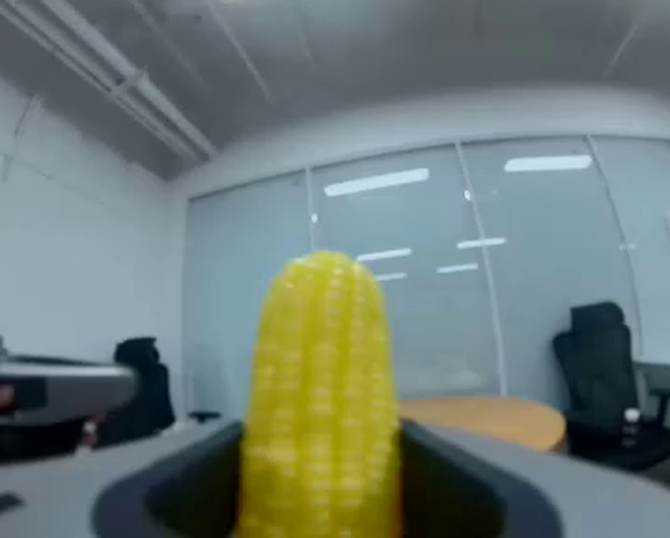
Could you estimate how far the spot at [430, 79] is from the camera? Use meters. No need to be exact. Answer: About 1.97 m.
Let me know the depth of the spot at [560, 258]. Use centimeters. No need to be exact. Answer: About 150 cm.
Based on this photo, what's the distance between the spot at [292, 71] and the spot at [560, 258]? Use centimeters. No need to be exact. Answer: About 258 cm.
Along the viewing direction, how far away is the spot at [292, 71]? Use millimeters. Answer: About 2282 mm.
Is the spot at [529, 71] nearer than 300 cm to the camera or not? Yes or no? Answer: Yes.
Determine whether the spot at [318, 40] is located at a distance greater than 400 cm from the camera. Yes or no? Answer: No.
